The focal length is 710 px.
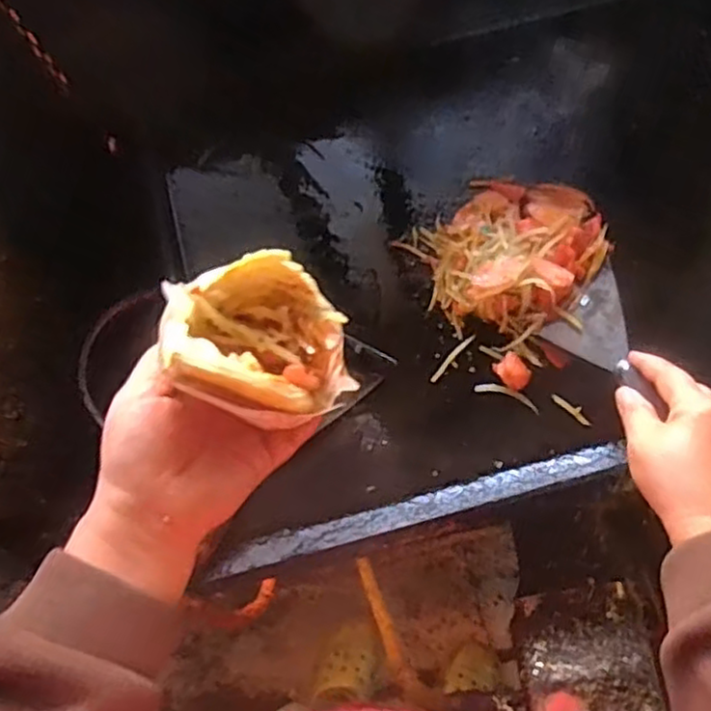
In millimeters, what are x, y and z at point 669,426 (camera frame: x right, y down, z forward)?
(203, 47, 427)

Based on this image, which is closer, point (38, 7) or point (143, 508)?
point (143, 508)

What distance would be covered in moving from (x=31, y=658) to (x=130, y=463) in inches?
3.97

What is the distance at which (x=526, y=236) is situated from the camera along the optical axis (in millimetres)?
544

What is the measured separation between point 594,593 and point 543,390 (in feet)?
0.565

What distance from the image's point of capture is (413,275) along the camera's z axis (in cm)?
57.6

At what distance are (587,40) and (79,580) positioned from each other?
22.16 inches

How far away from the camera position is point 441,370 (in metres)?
0.549

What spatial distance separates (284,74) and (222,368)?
0.478 meters

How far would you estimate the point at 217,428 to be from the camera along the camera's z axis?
16.21 inches

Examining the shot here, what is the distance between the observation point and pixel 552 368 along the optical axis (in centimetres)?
53.6

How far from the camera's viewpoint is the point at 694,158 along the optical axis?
0.572m

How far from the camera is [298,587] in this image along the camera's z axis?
1.305m

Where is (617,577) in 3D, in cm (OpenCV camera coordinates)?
(22.0, 18.5, 55.0)

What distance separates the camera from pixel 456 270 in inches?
22.14

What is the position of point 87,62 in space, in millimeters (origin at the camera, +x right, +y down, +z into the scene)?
(-230, -257, 691)

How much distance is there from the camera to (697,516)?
39.0 cm

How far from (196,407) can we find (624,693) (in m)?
0.373

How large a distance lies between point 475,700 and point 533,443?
8.55 inches
